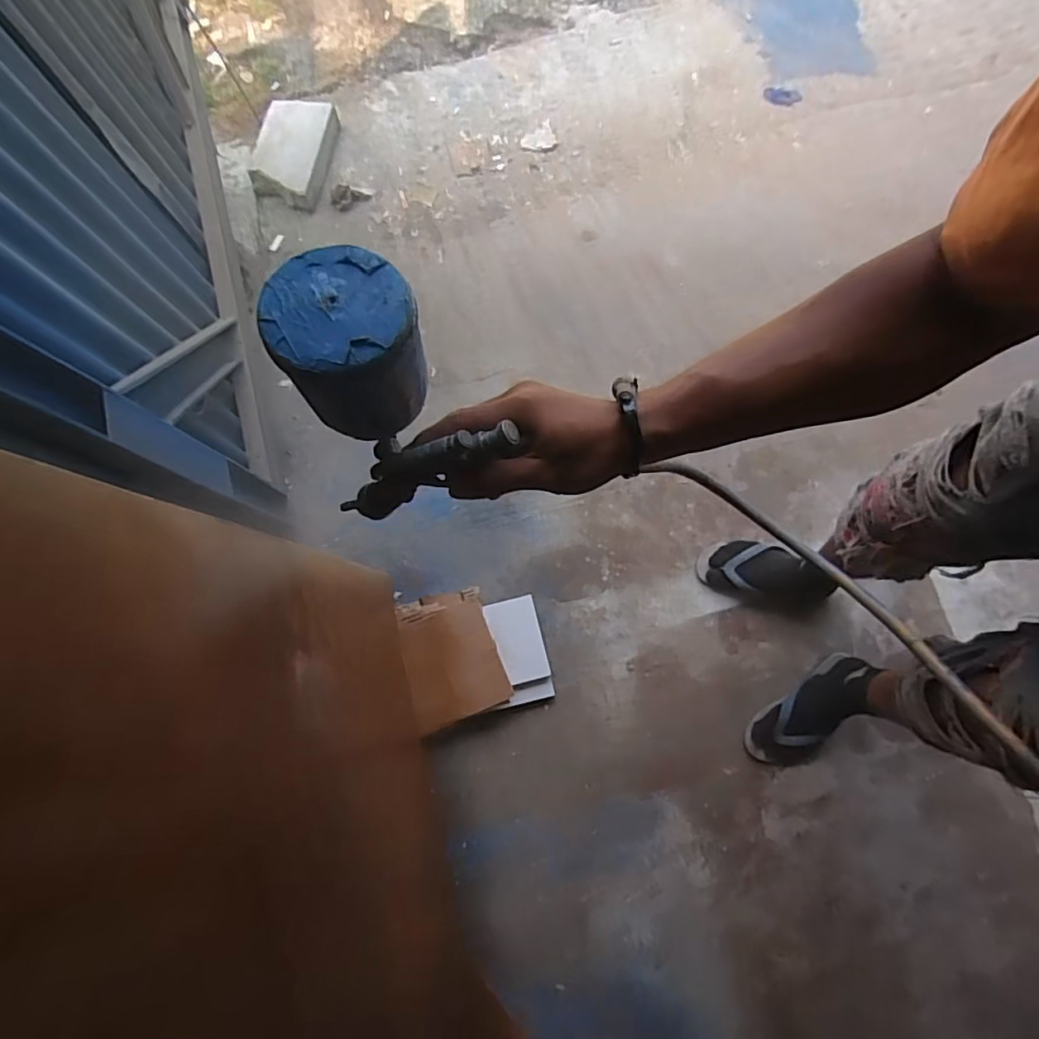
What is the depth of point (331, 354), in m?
0.28
